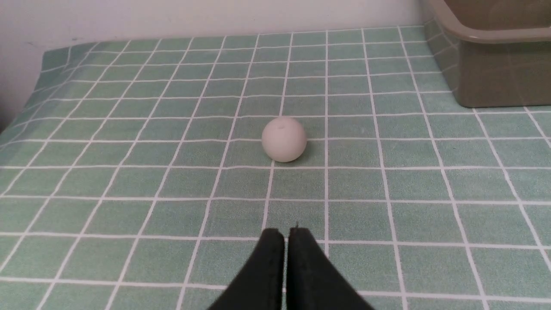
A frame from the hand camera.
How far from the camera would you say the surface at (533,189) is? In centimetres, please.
roughly 36.9 centimetres
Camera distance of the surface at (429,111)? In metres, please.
roughly 0.469 metres
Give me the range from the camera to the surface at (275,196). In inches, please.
roughly 15.6 inches
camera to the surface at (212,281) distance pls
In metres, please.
roughly 0.333 metres
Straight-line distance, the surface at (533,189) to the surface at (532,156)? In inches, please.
roughly 1.9 inches
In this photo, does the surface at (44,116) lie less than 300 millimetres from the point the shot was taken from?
no
